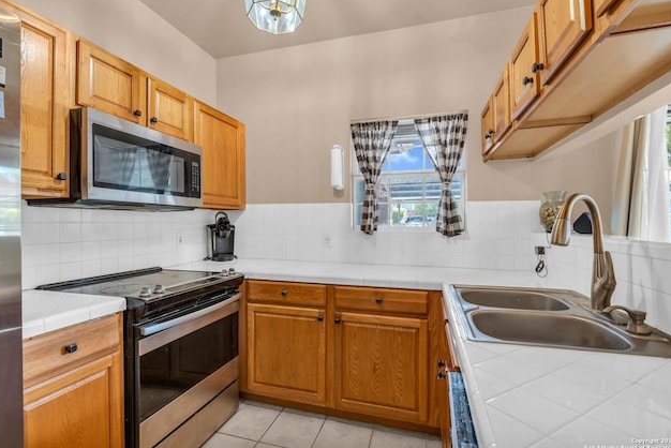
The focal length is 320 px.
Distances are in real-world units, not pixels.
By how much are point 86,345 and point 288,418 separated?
51.5 inches

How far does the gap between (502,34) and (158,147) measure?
244cm

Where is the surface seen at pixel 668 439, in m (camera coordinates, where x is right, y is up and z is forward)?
(0.53, -0.34, 0.52)

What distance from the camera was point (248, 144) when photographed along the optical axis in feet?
9.61

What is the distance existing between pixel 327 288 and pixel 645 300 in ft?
4.73

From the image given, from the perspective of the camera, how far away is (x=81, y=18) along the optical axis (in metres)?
1.87

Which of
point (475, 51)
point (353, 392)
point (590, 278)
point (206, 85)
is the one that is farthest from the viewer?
point (206, 85)

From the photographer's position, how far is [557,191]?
215cm

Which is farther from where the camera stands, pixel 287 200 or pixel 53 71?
pixel 287 200

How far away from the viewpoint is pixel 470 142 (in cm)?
241

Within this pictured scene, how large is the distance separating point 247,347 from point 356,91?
2.11 metres

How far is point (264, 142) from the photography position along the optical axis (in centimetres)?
289

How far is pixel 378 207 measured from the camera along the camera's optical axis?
105 inches

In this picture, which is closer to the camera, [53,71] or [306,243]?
[53,71]

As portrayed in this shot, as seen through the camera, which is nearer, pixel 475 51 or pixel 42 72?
pixel 42 72

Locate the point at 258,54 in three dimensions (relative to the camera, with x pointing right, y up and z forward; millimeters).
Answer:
(-689, 1527, 2900)

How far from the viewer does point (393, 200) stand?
2633mm

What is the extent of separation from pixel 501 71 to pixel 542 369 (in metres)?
2.24

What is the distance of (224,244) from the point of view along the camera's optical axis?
273 centimetres

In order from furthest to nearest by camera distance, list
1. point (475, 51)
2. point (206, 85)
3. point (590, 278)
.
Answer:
point (206, 85)
point (475, 51)
point (590, 278)

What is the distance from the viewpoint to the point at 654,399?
25.3 inches

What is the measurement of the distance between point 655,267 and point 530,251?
129 cm

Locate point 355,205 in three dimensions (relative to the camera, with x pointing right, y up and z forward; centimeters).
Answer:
(16, 16, 268)
